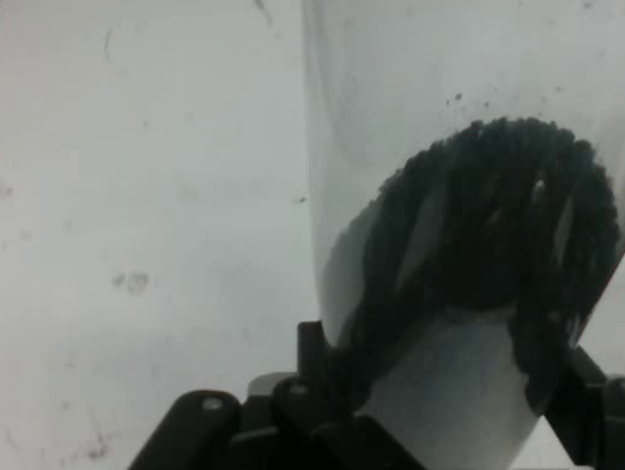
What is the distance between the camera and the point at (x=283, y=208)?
427 millimetres.

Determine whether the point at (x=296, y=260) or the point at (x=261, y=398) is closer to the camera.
The point at (x=261, y=398).

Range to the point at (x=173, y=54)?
531 millimetres.

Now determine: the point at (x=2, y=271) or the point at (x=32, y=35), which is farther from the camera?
The point at (x=32, y=35).

